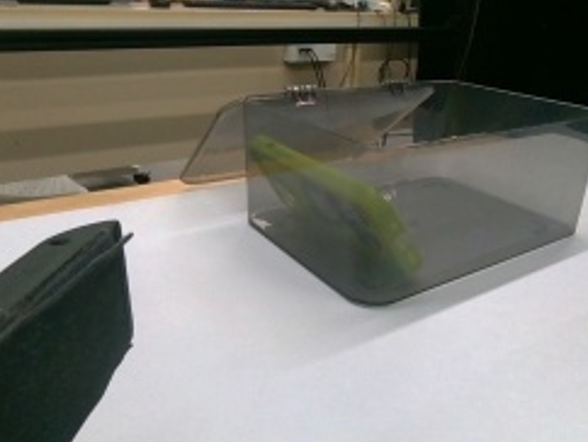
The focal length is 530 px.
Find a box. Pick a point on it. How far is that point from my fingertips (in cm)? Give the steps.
Where the fingertips would meet: at (369, 240), depth ≈ 11.4 cm
Box: at (419, 178), depth ≈ 29.1 cm
Forward = object depth - fingertip depth = 29.1 - 11.4 = 17.7 cm
Right of the fingertips ≈ 4.2 cm
Down from the fingertips ≈ -2.3 cm
Total distance = sqrt(forward^2 + right^2 + down^2) = sqrt(17.7^2 + 4.2^2 + (-2.3)^2) = 18.3 cm
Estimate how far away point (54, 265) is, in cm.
7.4
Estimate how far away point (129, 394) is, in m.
0.239
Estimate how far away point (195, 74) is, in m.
1.494
